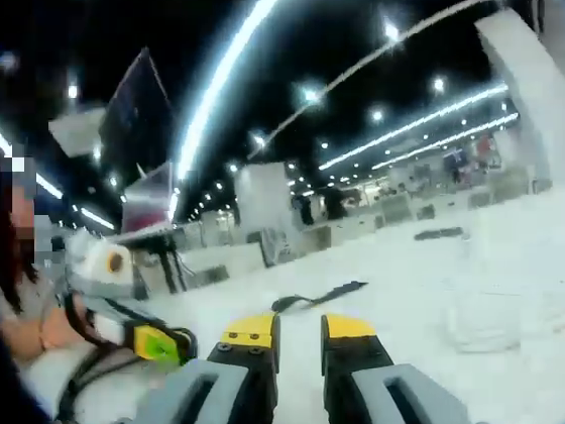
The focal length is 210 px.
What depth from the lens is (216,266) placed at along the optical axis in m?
1.910

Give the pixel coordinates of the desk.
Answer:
(517,261)

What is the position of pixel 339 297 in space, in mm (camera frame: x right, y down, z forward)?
(76, 118, 270)

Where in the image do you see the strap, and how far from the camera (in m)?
[320,297], 0.290 m

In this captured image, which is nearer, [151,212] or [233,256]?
[151,212]

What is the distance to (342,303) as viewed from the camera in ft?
0.806

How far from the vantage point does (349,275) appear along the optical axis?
0.372m

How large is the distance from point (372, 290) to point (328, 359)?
0.231 metres

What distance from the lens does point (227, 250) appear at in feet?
6.551

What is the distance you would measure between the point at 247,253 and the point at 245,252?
0.86 inches

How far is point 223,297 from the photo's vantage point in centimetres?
37.6

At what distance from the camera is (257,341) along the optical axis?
3.04 inches

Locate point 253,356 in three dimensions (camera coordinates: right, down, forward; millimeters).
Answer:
(-13, 55, 67)

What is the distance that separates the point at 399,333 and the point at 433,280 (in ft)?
0.442

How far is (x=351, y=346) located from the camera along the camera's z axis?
0.227 feet

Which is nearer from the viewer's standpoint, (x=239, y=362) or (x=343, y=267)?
(x=239, y=362)

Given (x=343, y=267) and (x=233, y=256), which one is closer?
(x=343, y=267)

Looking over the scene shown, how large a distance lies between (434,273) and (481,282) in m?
0.092

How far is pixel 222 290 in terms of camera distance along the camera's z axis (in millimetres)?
443
